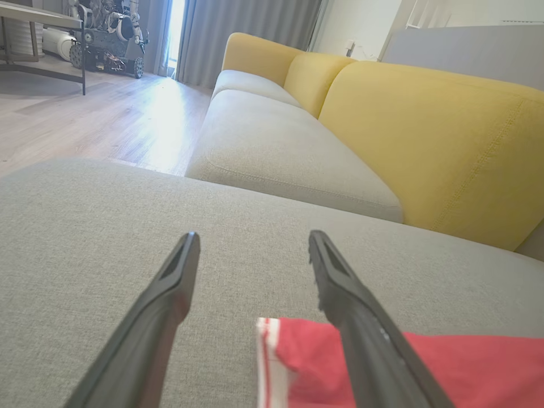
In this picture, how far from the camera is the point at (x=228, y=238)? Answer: ~31.3 cm
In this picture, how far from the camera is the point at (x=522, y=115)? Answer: ~60.1 cm
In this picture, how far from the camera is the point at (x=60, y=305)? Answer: ~19.1 cm
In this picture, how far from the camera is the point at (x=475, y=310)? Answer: ~32.8 cm
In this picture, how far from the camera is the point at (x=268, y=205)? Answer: ~43.1 cm
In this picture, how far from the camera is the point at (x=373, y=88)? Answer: ~111.8 cm
